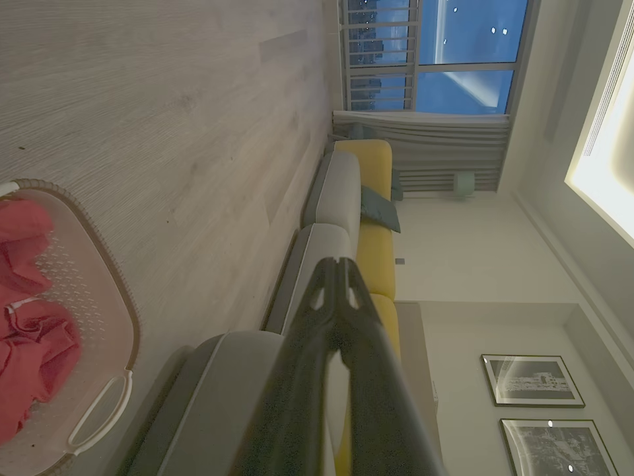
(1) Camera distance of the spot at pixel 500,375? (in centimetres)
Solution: That's 252.9 centimetres.
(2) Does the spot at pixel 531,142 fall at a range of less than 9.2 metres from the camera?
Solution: yes
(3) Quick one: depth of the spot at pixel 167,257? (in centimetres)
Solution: It's 83.4 centimetres away.
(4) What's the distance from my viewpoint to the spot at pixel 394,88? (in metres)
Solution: The spot at pixel 394,88 sits about 4.049 metres away.
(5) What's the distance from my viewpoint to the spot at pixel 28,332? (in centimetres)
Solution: Looks like 43.0 centimetres.
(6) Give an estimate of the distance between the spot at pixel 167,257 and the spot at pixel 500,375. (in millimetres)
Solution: approx 2754 millimetres
